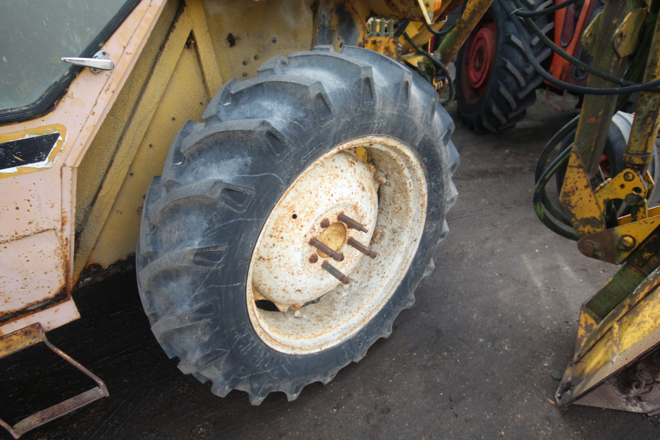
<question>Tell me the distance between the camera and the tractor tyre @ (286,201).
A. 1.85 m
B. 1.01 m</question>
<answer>A</answer>
